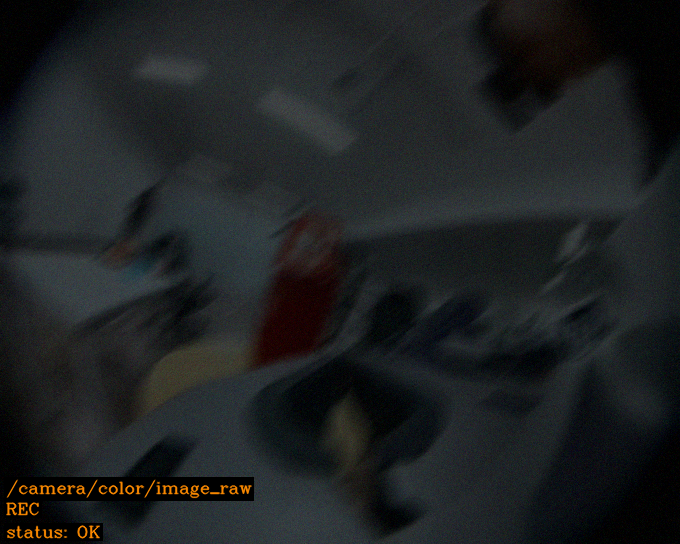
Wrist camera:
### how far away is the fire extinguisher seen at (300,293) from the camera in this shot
0.26 m

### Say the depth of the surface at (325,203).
5.11 m

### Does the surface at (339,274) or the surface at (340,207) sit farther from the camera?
the surface at (340,207)

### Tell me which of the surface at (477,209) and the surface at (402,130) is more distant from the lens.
the surface at (402,130)

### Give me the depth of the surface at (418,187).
2.26 m

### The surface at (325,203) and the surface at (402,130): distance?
3.46 m

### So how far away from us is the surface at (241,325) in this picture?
2.25 m

